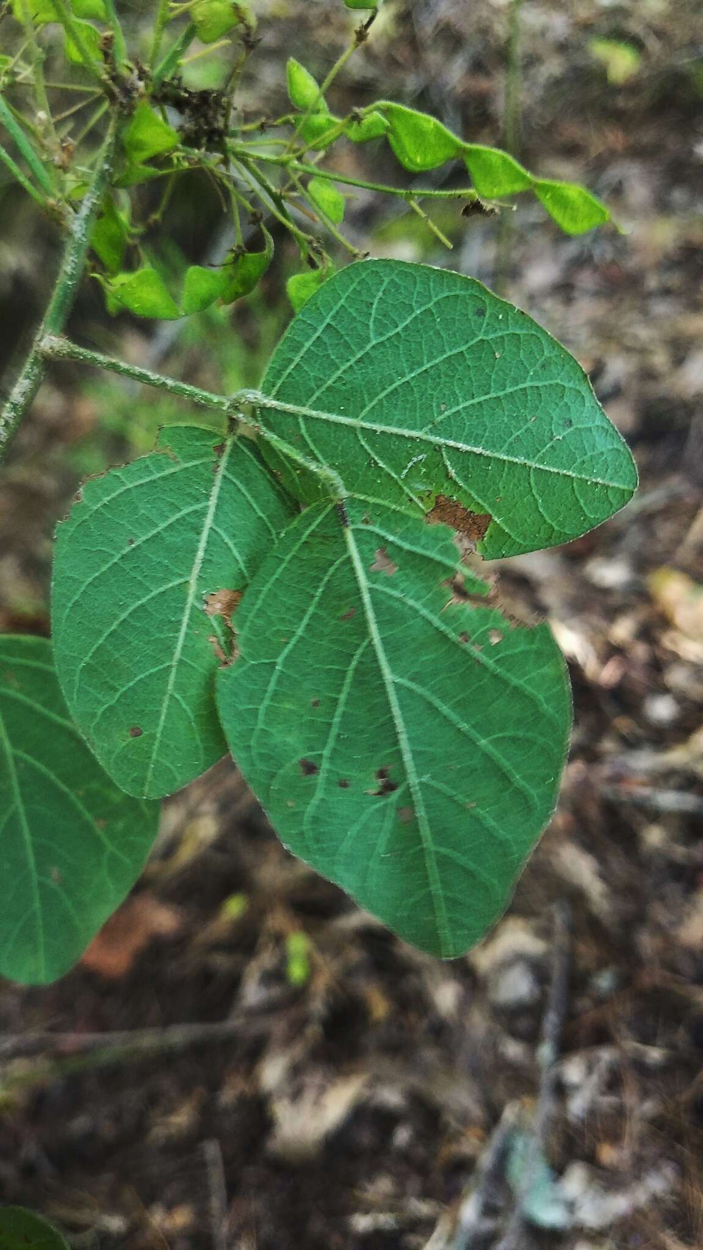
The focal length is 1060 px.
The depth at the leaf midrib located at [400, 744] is 144mm.
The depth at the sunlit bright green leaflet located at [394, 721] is 144mm.
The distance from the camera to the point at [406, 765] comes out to 144mm.
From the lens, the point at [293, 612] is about 147mm away.
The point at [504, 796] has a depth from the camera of 144mm.
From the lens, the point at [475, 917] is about 147mm away.
